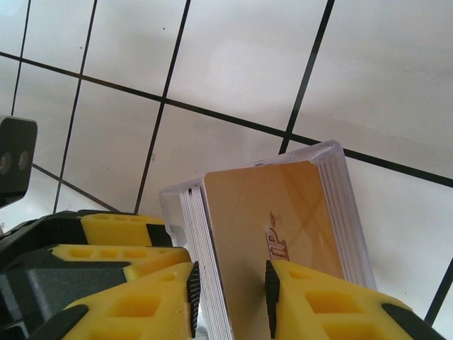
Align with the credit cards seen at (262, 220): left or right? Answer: Right.
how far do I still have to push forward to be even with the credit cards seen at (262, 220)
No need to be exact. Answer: 2 cm.
